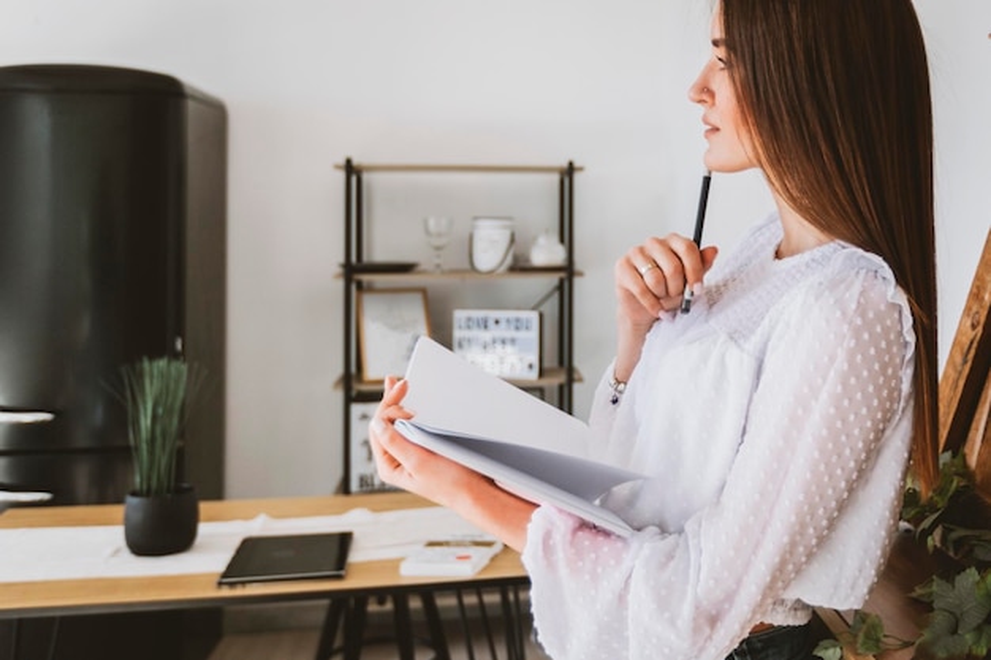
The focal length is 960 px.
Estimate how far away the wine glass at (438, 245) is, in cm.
343.8
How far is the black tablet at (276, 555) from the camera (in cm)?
184.3
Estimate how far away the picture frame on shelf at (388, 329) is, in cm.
349.0
